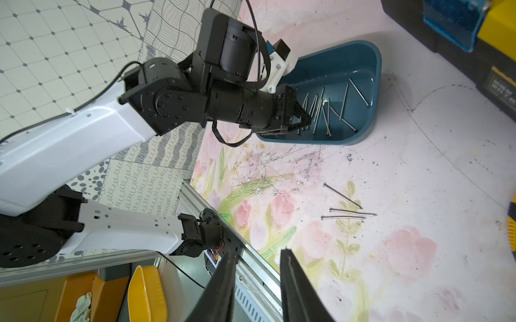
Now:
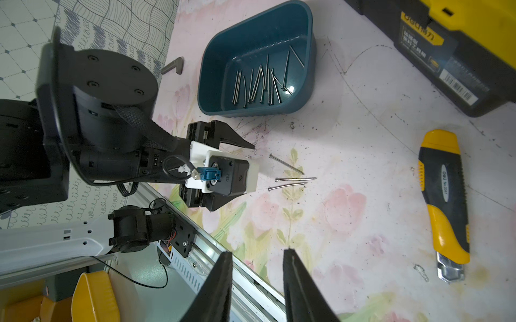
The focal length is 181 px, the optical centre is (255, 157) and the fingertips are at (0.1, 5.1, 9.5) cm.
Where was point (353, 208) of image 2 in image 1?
[420, 254]
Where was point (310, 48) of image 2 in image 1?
[378, 86]
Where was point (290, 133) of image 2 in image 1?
[347, 165]
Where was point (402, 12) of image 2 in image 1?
[494, 66]
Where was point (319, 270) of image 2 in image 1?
[377, 311]
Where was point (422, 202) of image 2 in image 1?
[511, 262]
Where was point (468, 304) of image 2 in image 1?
out of view
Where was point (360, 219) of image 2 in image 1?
[429, 267]
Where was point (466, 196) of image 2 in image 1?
out of view
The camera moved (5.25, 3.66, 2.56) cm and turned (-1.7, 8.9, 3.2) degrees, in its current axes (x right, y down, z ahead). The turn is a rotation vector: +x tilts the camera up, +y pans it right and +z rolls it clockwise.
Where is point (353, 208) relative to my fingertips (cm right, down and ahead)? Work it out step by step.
Match in image 1: (420, 254)
Lens distortion: small
Corrected for the turn = (420, 254) rotated by (1.7, -8.9, -3.2) degrees = (377, 229)
Parallax in x = 377 - 353 = 24 px
Pixels from centre = 377 - 255 = 122 px
Depth = (focal length × move right - pixels from centre × move ahead) / parallax = (181 × 5.25 - 122 × 2.56) / 24 = (950.25 - 312.32) / 24 = 637.93 / 24 = 26.6 cm
Right of the camera ≈ 14.5 cm
Down from the camera ≈ 7.1 cm
Offset = (right, down, depth) - fingertips = (14.5, 7.1, 26.6) - (0.1, 5.1, 9.5) = (14.4, 2.0, 17.1) cm
Between the fingers? no
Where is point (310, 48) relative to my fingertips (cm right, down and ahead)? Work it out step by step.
Match in image 1: (378, 86)
Lens distortion: small
Corrected for the turn = (378, 86) rotated by (1.7, -8.9, -3.2) degrees = (338, 80)
Parallax in y = 80 - 48 = 32 px
Pixels from centre = 80 - 157 = -77 px
Depth = (focal length × move down - pixels from centre × move ahead) / parallax = (181 × 3.66 - (-77) × 2.56) / 32 = (662.46 - (-197.12)) / 32 = 859.58 / 32 = 26.9 cm
Right of the camera ≈ 8.1 cm
Down from the camera ≈ -15.2 cm
Offset = (right, down, depth) - fingertips = (8.1, -15.2, 26.9) - (0.1, 5.1, 9.5) = (8.0, -20.3, 17.4) cm
Between the fingers? no
